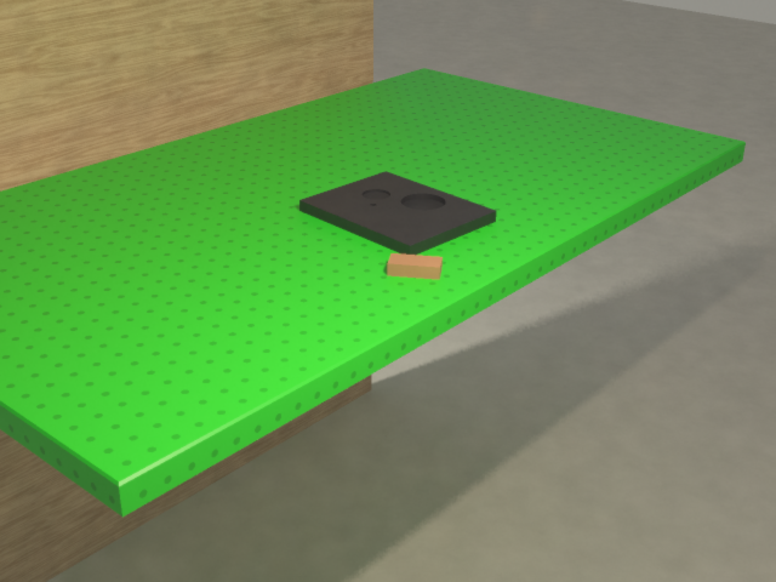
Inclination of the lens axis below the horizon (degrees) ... 27 deg
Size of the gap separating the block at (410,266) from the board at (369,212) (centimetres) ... 2.1 cm
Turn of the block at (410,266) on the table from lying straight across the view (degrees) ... 9 deg
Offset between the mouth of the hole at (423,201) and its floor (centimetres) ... 0.6 cm
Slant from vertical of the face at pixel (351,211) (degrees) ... 90 deg
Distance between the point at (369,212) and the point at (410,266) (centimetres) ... 13.8 cm
